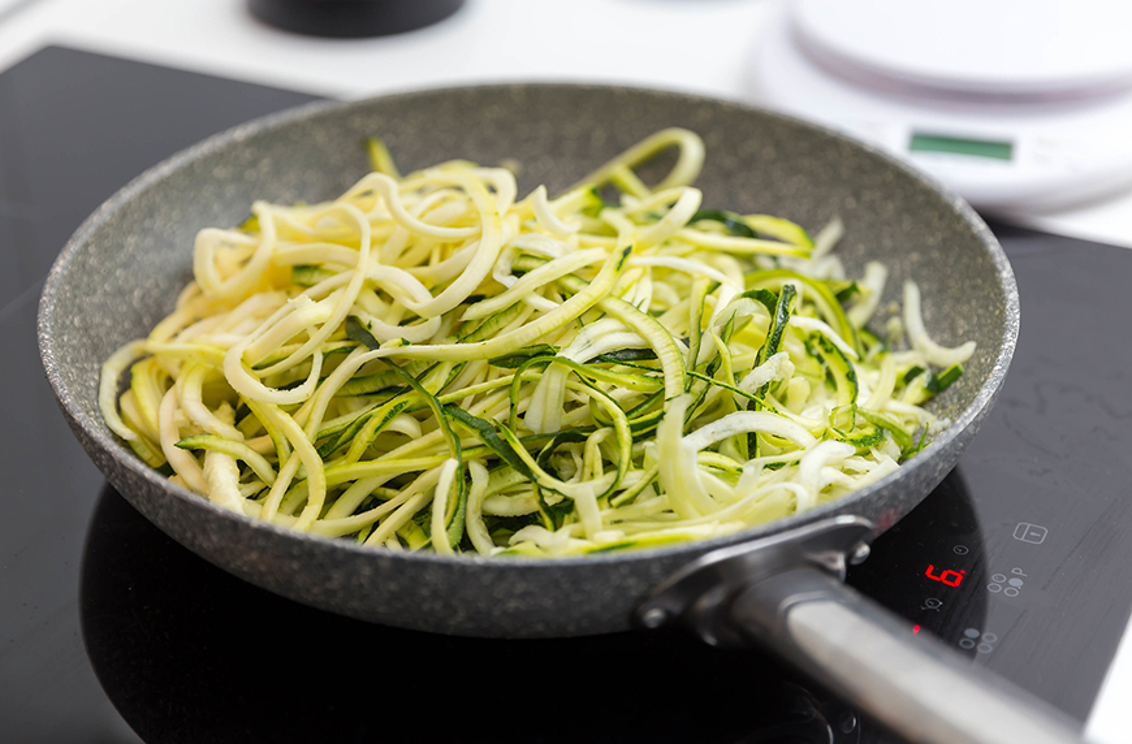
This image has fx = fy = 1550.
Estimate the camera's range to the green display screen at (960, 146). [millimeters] 614 millimeters.
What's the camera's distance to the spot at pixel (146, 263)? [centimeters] 55.1 centimeters.
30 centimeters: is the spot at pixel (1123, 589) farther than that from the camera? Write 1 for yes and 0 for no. 1
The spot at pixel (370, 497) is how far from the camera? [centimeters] 47.2 centimeters.
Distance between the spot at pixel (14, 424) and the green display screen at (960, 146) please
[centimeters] 37.1 centimeters.
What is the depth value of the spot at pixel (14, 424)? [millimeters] 532 millimeters.
